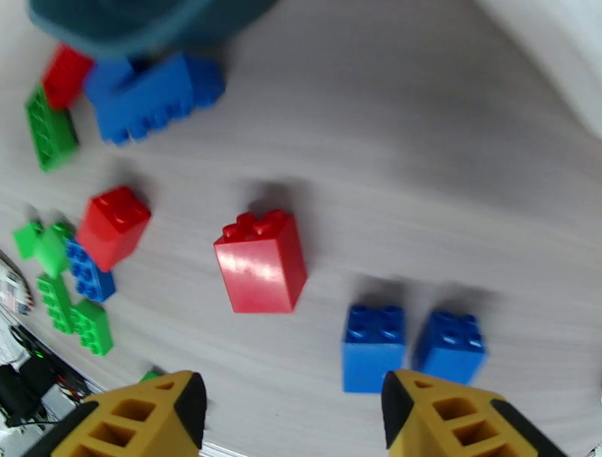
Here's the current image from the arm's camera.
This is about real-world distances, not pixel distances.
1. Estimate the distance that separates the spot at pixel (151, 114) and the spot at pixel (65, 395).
They're about 557 mm apart.
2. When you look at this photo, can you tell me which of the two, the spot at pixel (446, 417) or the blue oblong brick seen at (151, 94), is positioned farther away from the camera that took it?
the blue oblong brick seen at (151, 94)
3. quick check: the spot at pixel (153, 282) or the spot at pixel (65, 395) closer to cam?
The spot at pixel (153, 282) is closer to the camera.
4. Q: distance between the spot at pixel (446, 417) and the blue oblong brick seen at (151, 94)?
My estimate is 164 mm.
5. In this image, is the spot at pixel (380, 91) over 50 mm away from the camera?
yes
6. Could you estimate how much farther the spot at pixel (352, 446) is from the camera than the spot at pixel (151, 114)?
Roughly 97 mm farther from the camera.
